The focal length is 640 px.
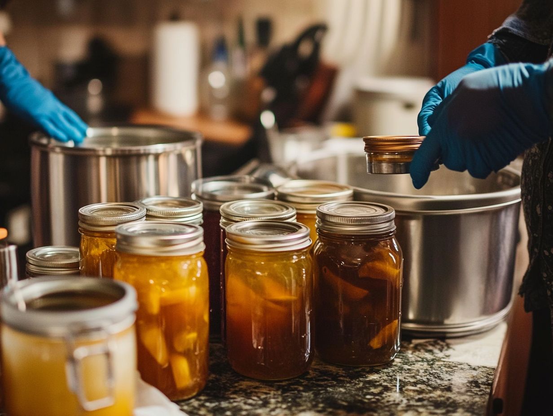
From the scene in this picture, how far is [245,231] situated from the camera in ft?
2.81

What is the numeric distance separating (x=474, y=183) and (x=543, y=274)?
27 cm

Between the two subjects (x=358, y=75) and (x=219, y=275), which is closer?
(x=219, y=275)

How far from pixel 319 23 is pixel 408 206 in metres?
1.88

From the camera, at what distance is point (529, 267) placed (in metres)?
1.04

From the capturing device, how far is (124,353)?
638 millimetres

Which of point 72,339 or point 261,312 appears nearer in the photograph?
point 72,339

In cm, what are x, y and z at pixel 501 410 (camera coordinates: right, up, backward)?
(36, -32, -101)

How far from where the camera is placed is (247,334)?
2.73ft

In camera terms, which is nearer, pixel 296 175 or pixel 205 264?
pixel 205 264

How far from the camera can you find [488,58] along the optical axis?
1140 mm

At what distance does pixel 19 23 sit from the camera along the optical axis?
314cm

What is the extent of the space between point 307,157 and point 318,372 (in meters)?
0.57

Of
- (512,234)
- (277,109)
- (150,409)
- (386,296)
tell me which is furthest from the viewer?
(277,109)

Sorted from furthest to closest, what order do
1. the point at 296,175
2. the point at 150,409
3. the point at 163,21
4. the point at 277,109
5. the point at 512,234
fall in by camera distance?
the point at 163,21 → the point at 277,109 → the point at 296,175 → the point at 512,234 → the point at 150,409

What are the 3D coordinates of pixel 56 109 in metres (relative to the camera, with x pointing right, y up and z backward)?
(-0.44, 0.20, -1.28)

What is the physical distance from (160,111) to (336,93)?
83 centimetres

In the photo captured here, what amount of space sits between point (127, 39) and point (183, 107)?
0.56 metres

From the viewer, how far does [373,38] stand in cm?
277

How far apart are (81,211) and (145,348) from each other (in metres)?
0.22

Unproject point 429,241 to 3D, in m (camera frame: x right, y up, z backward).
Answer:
(0.23, -0.05, -0.96)

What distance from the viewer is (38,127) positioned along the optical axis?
1288mm

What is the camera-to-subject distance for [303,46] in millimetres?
2760
